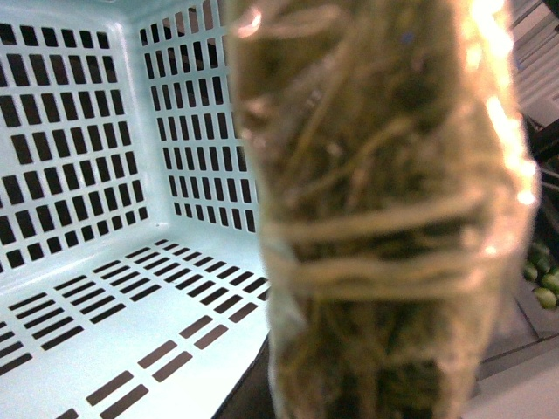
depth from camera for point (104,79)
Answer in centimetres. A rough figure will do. 28
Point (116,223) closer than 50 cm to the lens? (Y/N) Y
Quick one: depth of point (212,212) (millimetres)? 320
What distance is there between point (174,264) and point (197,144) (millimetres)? 105
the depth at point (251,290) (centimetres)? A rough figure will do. 25
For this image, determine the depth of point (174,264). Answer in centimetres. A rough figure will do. 29
